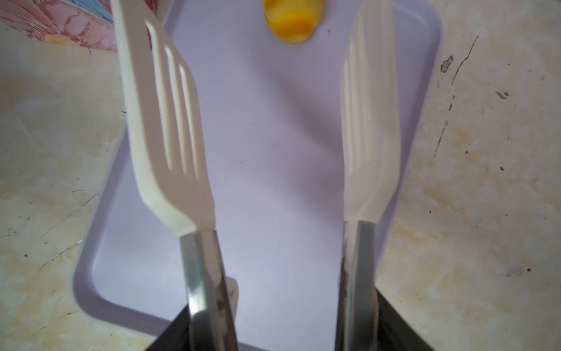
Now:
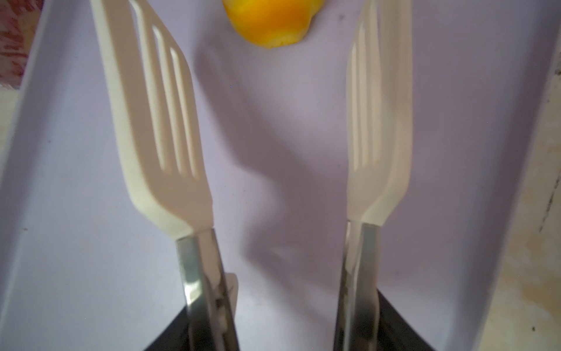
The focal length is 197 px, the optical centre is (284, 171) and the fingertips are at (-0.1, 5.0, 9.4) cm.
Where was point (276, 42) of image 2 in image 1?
[293, 40]
